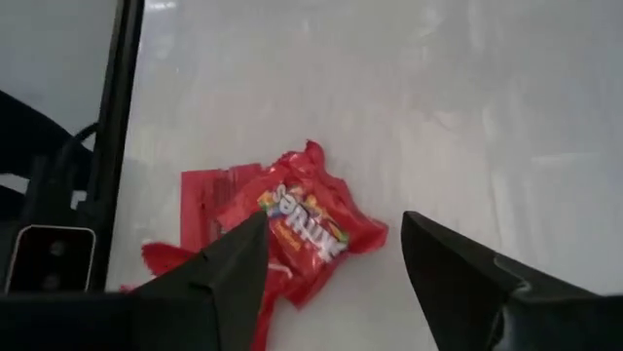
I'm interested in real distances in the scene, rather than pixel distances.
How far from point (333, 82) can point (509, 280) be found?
0.162 metres

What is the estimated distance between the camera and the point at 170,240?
0.200 m

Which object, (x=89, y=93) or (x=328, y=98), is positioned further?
(x=89, y=93)

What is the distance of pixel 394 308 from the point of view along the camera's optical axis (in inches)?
6.55

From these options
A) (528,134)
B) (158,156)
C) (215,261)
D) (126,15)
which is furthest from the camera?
(126,15)

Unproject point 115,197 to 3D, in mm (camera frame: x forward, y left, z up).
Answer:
(216, 134, -15)

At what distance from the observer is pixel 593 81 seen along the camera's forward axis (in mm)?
172

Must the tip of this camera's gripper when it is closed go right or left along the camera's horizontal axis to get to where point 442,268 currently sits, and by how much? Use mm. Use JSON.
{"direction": "right", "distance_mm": 24}

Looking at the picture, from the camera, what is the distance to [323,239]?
0.551 feet

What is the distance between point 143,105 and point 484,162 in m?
0.227

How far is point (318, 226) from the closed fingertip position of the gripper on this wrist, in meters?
0.062

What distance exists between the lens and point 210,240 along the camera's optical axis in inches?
7.49

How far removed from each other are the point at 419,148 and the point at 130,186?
190 millimetres

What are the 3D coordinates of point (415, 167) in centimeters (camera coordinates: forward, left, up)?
(18.0, -6.0, 0.5)

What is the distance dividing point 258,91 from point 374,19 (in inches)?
3.53

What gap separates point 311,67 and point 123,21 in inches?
6.32

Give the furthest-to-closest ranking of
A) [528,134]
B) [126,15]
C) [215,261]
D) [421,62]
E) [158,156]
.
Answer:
[126,15] > [158,156] > [421,62] > [528,134] > [215,261]

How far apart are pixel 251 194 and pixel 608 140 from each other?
0.195 metres

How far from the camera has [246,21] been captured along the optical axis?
226mm

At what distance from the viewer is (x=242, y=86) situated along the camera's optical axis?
21.5cm

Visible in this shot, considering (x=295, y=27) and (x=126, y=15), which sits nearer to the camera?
(x=295, y=27)

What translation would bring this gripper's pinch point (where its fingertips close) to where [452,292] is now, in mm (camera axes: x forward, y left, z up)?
(-32, -24, -10)

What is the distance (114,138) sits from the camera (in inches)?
8.75

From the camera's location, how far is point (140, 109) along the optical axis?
22.7 centimetres

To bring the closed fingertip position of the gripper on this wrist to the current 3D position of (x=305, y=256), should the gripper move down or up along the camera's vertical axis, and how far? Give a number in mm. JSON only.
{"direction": "down", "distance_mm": 25}

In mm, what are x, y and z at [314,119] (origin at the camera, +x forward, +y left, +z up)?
(199, -3, 35)

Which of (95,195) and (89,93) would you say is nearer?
(95,195)
